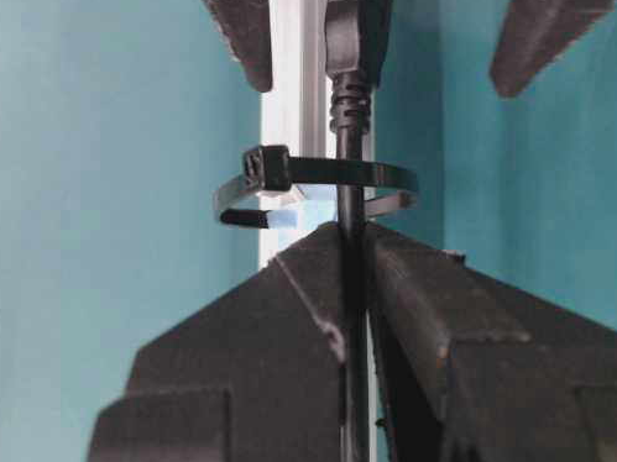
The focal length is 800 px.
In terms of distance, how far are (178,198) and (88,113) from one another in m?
0.040

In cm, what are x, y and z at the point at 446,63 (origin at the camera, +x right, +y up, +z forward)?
(4.2, 5.0, 24.2)

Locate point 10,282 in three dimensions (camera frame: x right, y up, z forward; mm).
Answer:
(-89, -15, 239)

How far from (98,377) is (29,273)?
0.125 ft

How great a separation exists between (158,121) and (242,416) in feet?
0.594

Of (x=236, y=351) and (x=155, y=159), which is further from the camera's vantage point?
(x=155, y=159)

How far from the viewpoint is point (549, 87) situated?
23.7 centimetres

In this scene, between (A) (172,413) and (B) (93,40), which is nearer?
(A) (172,413)

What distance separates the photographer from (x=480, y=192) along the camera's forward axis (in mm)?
233

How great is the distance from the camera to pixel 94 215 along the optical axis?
24.1 centimetres

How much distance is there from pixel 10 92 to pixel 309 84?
0.104 meters

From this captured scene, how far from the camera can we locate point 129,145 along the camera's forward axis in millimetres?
244

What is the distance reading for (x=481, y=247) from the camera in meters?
0.230

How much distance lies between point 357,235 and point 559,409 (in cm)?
7.7

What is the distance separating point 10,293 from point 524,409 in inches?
7.66

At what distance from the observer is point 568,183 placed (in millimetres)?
231

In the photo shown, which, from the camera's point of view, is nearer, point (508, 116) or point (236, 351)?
point (236, 351)

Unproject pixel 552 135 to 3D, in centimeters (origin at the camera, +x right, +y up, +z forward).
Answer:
(7.1, 2.8, 23.4)

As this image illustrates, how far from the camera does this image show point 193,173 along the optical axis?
0.790 feet

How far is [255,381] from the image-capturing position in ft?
0.263

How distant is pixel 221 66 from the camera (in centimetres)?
24.6
